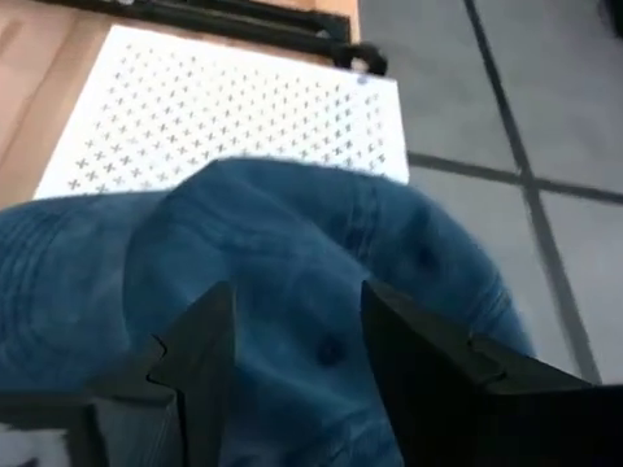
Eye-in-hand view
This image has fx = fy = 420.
Operator: From this vantage point, how far off is the crown at (296, 299)?
Robot: 6.7 inches
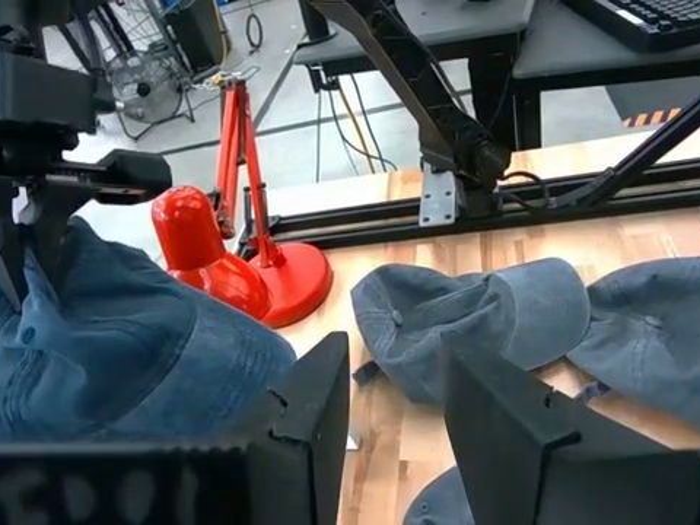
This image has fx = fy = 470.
Operator: From this vantage point, how far off is the point at (388, 140)?
Robot: 106.1 inches
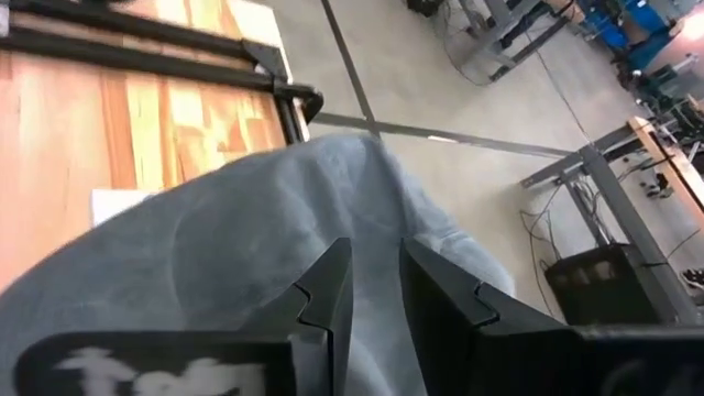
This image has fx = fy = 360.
Operator: From this vantage point, how far off is the point at (356, 91)?
Robot: 84.3 inches
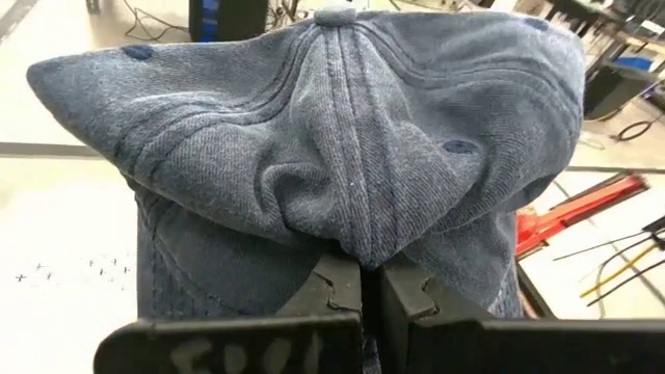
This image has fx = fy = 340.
Operator: From this vantage point, how far off is the point at (350, 169)?
Robot: 3.6 inches
